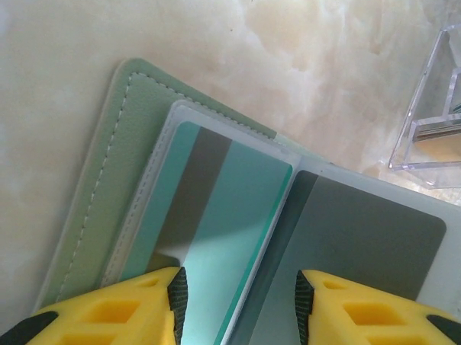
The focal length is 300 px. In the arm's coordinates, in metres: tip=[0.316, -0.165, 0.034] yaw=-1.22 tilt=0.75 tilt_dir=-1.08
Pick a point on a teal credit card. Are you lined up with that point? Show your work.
Teal credit card: at (229, 209)
Where the gripper would land if lowered straight down: (215, 263)
Offset right in the image ≈ 0.006 m
Offset up in the image ≈ 0.019 m
Image right, in the arm's axes = (cos(yaw), sin(yaw)) = (cos(-1.22), sin(-1.22)) = (0.344, -0.939)
Image up, in the arm's axes = (-sin(yaw), cos(yaw)) = (0.939, 0.344)
Move = offset right * image right + offset up * image up = 0.006 * (0.344, -0.939) + 0.019 * (0.939, 0.344) = (0.020, 0.001) m
Goal = tip + move = (0.316, -0.165) + (0.020, 0.001) = (0.336, -0.164) m
Length of the move = sqrt(0.020^2 + 0.001^2) = 0.02002 m
Lined up (within 0.02 m)? 0.02002 >= 0.02, so no
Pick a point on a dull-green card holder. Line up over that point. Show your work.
Dull-green card holder: at (114, 164)
Where the gripper would land if lowered straight down: (215, 263)
Offset right in the image ≈ -0.026 m
Offset up in the image ≈ 0.039 m
Image right, in the arm's axes = (cos(yaw), sin(yaw)) = (cos(-1.22), sin(-1.22)) = (0.344, -0.939)
Image up, in the arm's axes = (-sin(yaw), cos(yaw)) = (0.939, 0.344)
Move = offset right * image right + offset up * image up = -0.026 * (0.344, -0.939) + 0.039 * (0.939, 0.344) = (0.028, 0.038) m
Goal = tip + move = (0.316, -0.165) + (0.028, 0.038) = (0.344, -0.127) m
Length of the move = sqrt(0.028^2 + 0.038^2) = 0.047 m
Lined up already (within 0.02 m)? 0.047 >= 0.02, so no
